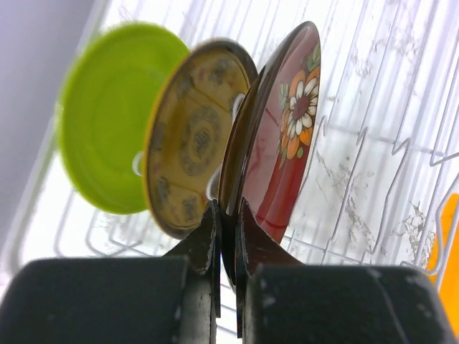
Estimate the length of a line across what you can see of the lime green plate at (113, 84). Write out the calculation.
Real size: about 12.8 cm
Opposite edges: (89, 202), (138, 23)
Size in pixels = sqrt((138 - 89)^2 + (202 - 23)^2) = 186 px
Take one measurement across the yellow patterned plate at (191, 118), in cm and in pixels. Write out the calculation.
Real size: about 12.9 cm
Opposite edges: (157, 222), (223, 40)
Size in pixels = sqrt((223 - 157)^2 + (222 - 40)^2) = 194 px
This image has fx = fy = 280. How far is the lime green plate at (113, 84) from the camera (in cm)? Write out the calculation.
Distance from the camera = focal length * real size / size in pixels = 280 * 12.8 / 186 = 19.3 cm
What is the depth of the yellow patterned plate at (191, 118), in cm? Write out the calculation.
Distance from the camera = focal length * real size / size in pixels = 280 * 12.9 / 194 = 18.6 cm
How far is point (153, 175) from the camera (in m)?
0.17
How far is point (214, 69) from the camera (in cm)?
20.3
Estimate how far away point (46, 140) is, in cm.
37.2
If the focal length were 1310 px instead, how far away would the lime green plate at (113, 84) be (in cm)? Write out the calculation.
Distance from the camera = focal length * real size / size in pixels = 1310 * 12.8 / 186 = 90.2 cm
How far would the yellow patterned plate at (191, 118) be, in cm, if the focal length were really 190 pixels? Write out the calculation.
Distance from the camera = focal length * real size / size in pixels = 190 * 12.9 / 194 = 12.6 cm
